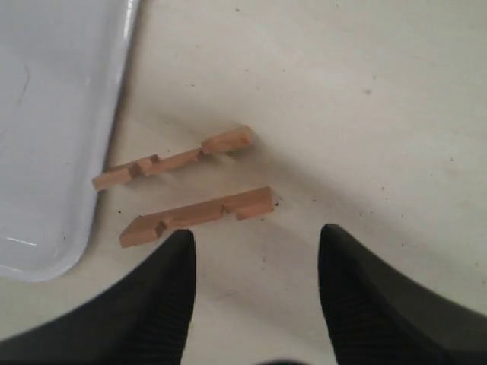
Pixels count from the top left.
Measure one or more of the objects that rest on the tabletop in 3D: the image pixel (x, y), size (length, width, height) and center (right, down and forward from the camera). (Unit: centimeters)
orange notched block: [122, 175], [1.9, 0.7, 2.4], [-6.1, -0.4, 18.6] cm
orange notched block: [233, 203], [2.5, 0.5, 1.7], [0.2, 0.8, 19.1] cm

